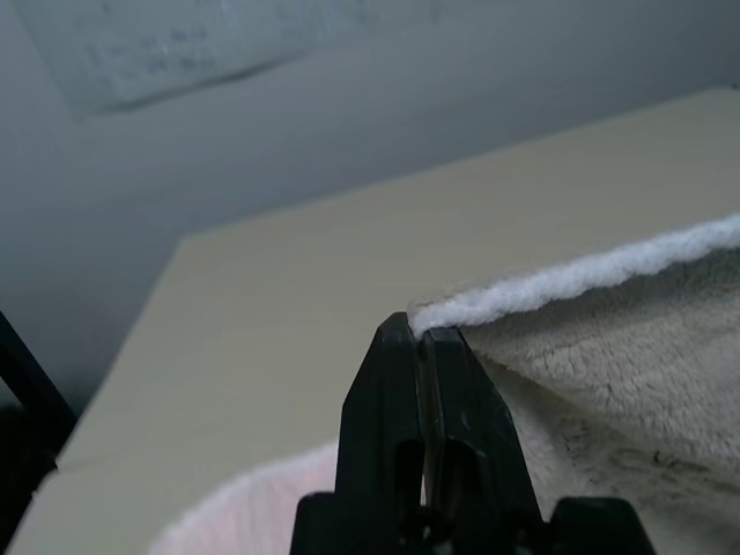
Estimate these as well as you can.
Where along the depth axis is the surface at (285, 47), counting from the camera?
around 42.3 in
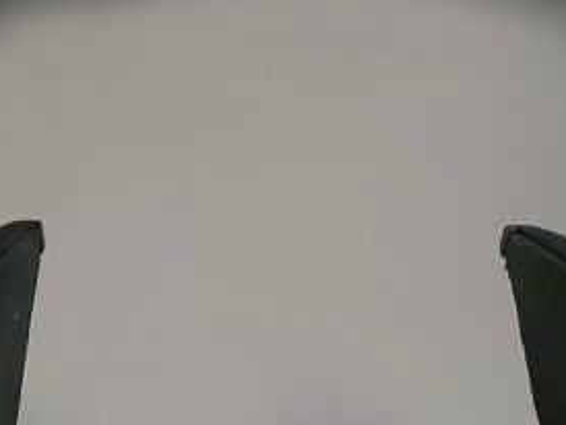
Where along the depth axis is the surface at (131, 339), counting from the camera?
around 9.0 in
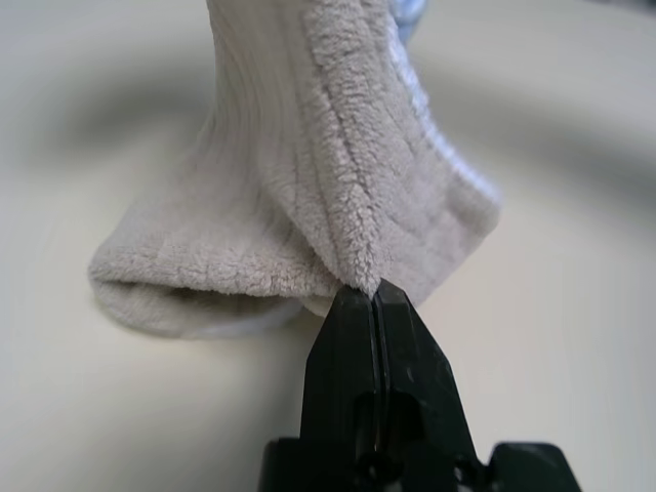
Where along the depth axis is the surface at (202, 411), counting from the camera?
around 6.7 in
